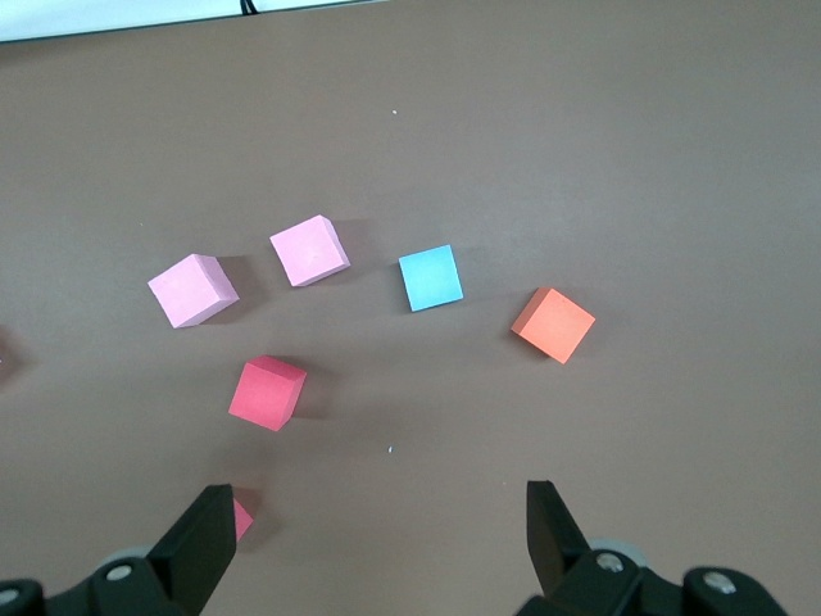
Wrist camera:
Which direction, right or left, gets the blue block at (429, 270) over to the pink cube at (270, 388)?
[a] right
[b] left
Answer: [b] left
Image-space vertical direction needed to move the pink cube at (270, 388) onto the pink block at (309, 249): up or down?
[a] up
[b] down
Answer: [a] up
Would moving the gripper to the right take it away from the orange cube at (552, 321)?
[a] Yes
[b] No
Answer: [b] No
